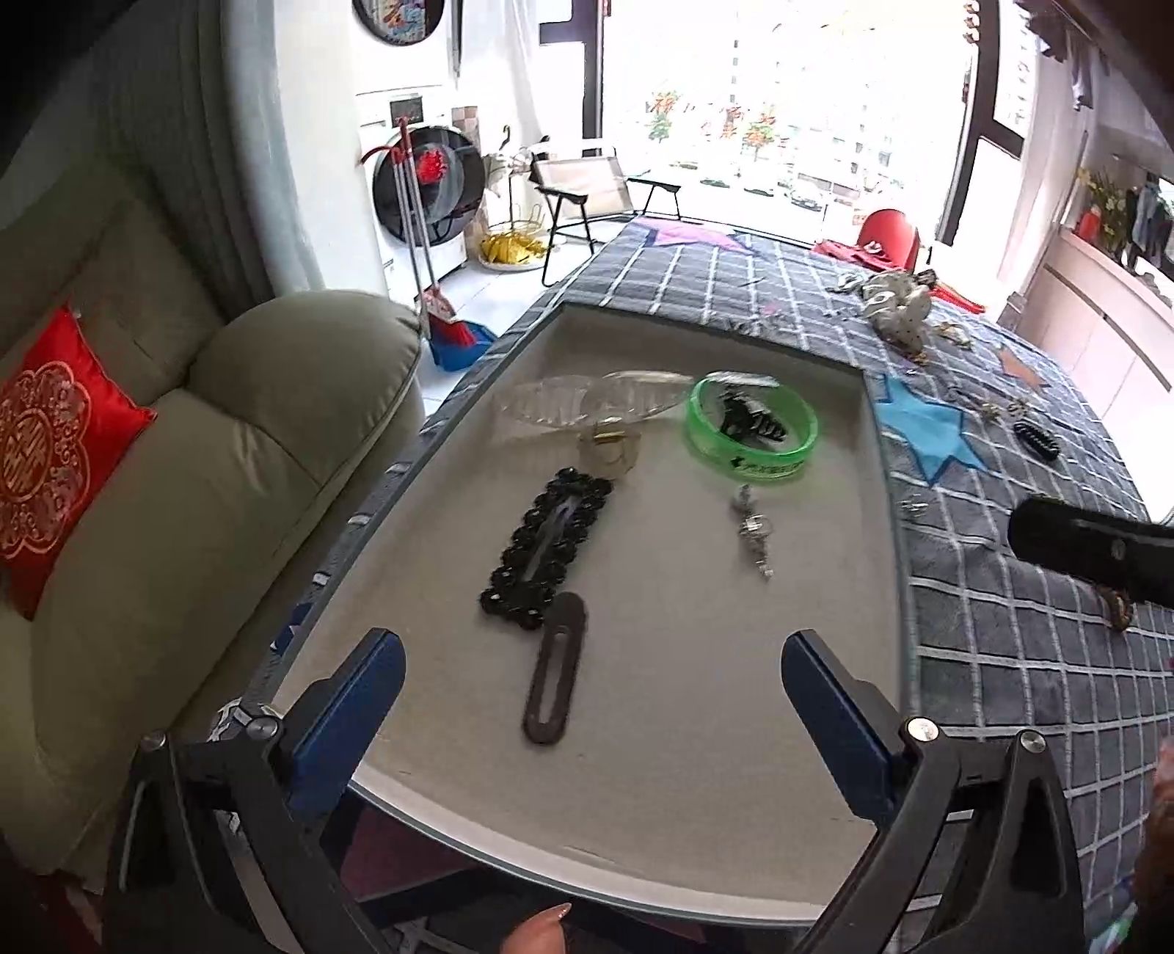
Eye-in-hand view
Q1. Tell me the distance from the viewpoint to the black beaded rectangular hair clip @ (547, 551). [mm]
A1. The depth is 186 millimetres.

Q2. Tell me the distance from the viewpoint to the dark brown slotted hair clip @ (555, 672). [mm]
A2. The depth is 159 millimetres.

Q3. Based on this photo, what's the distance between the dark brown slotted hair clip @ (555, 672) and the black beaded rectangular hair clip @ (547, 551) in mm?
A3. Just about 51 millimetres.

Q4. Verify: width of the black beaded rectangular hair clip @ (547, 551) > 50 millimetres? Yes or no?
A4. no

